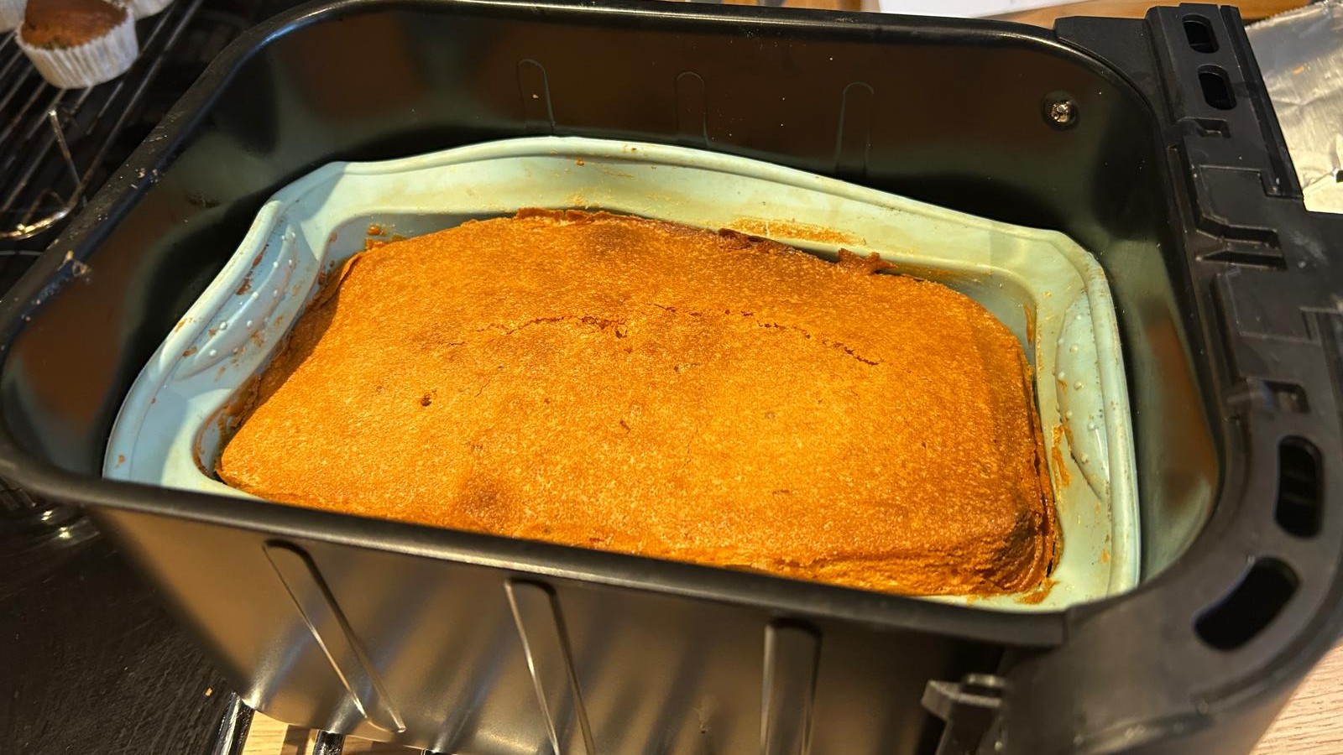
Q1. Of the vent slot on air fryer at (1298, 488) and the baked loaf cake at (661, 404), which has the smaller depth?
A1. vent slot on air fryer

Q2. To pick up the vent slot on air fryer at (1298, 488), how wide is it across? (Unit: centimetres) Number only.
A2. 1.1

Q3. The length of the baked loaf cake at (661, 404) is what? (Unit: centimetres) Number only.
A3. 24.8

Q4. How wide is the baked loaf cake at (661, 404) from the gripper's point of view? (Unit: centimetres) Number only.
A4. 10.4

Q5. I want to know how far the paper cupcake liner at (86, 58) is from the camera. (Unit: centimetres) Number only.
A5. 54.5

